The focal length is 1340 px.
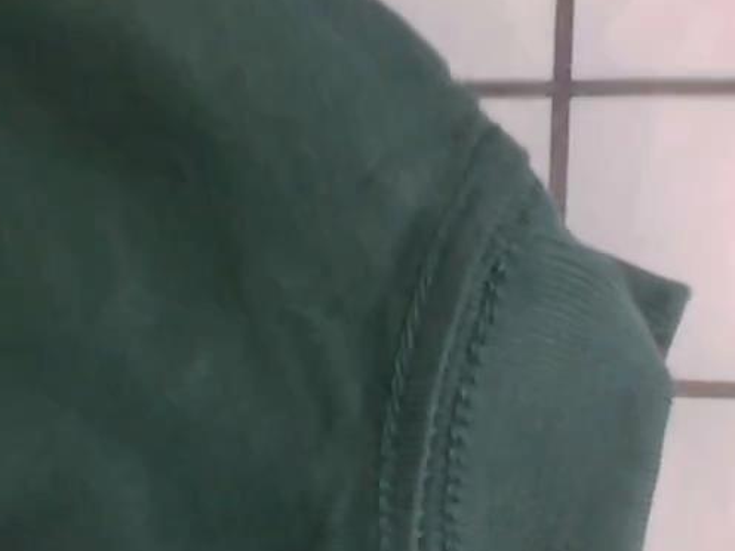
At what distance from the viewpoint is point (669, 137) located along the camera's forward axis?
18.1cm

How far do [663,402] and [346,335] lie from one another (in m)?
0.045

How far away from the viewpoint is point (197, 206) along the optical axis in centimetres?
16.8

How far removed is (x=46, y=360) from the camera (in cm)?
17.0

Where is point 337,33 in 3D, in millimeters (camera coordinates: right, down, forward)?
(-4, -30, 168)

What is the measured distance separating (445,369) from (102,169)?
50 mm

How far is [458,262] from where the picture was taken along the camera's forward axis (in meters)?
0.165

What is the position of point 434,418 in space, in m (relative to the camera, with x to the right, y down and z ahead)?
(0.008, 0.017, 0.163)

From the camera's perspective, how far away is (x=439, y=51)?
18.1 cm

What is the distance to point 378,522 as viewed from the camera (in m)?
0.165

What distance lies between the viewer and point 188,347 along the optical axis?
169 mm

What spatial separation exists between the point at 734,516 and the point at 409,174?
0.065 meters

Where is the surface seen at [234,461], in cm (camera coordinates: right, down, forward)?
(-1.7, 2.4, 16.9)

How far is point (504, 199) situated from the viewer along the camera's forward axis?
6.57 inches

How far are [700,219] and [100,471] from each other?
8.6 centimetres

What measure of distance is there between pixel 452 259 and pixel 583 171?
28mm

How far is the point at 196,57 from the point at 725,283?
0.076 meters

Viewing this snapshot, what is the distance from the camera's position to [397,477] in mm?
164
